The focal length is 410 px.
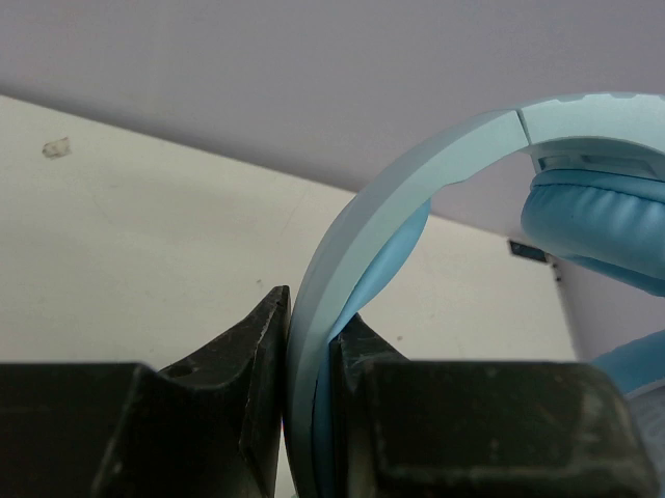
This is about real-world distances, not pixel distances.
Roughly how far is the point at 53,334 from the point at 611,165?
1.418ft

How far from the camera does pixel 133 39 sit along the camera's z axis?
1.299 ft

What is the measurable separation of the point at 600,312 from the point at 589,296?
0.037 m

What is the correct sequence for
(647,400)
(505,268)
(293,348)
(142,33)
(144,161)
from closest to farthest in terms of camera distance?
(293,348) → (647,400) → (142,33) → (144,161) → (505,268)

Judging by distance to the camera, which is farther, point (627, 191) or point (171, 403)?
point (627, 191)

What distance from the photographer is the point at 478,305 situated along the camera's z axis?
64.7cm

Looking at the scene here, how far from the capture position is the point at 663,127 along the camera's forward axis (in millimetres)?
101

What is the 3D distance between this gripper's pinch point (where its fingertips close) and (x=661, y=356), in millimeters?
148

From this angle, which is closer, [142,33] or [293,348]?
[293,348]

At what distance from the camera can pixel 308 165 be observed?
578 millimetres

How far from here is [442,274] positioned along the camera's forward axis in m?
0.637

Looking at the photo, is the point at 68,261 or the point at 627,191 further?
the point at 68,261

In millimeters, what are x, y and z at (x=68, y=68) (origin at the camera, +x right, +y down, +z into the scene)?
(-270, -194, 425)

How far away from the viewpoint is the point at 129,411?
32 mm

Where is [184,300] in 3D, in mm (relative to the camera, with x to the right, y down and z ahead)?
(-152, 51, 440)

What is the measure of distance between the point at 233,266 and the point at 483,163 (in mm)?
412

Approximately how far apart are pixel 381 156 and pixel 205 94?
24.2 cm

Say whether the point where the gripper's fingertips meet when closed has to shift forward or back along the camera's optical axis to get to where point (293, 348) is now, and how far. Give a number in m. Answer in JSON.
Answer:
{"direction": "back", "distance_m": 0.047}

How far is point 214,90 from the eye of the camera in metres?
0.456

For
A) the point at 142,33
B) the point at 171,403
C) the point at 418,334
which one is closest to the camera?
the point at 171,403

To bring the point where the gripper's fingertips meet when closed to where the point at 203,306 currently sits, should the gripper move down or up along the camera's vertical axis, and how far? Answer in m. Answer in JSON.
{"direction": "down", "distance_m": 0.042}

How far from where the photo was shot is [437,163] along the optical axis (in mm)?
97

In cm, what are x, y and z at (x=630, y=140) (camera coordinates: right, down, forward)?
(7.6, -2.8, 10.0)

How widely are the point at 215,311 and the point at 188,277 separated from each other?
0.159 feet

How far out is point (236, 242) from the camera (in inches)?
19.51

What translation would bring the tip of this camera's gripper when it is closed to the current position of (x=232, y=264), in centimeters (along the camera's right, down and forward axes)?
(-10.4, -0.4, 33.2)

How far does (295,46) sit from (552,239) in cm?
35.9
